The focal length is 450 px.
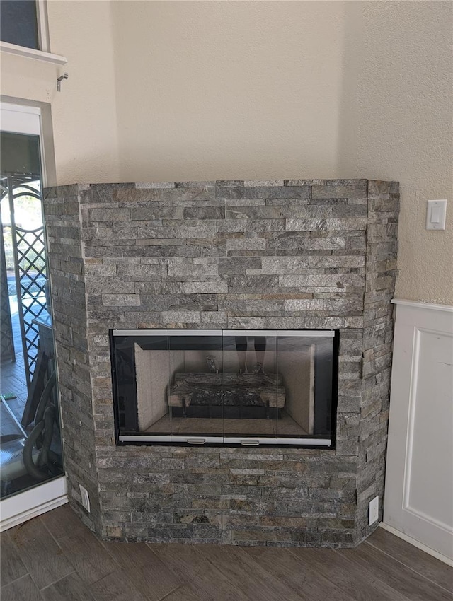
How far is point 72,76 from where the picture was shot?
2152 mm

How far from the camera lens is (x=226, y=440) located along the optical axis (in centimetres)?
198

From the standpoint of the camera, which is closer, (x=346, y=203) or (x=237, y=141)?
(x=346, y=203)

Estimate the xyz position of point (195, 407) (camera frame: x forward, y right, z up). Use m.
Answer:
(2.04, -0.14, -0.49)

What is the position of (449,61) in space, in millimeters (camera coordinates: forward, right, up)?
(1707, 845, 909)

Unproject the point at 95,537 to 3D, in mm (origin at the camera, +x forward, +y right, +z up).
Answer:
(2092, -611, -1104)

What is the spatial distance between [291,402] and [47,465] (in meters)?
1.32

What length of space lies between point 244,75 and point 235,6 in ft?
1.01

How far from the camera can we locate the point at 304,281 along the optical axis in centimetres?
180

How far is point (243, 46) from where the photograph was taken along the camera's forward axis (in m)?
2.15

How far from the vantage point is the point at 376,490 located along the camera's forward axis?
2.08 meters

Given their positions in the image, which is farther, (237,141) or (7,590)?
(237,141)

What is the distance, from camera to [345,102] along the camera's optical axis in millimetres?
2066

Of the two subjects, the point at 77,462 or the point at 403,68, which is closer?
the point at 403,68

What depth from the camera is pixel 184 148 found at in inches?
89.8

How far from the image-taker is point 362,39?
77.4 inches

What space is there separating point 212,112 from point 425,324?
55.7 inches

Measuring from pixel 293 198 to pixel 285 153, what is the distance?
532 mm

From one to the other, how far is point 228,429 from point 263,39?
1820 mm

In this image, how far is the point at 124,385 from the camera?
1986mm

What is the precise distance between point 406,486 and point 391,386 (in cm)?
45
